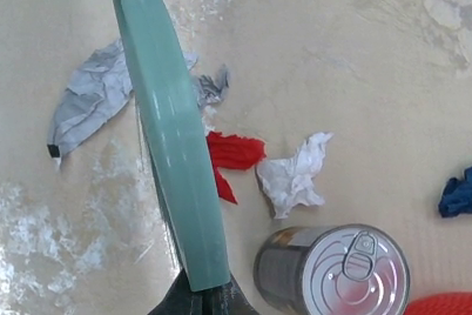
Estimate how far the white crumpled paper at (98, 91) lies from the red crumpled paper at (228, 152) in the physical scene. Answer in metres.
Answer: 0.114
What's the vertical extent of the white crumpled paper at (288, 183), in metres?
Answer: 0.033
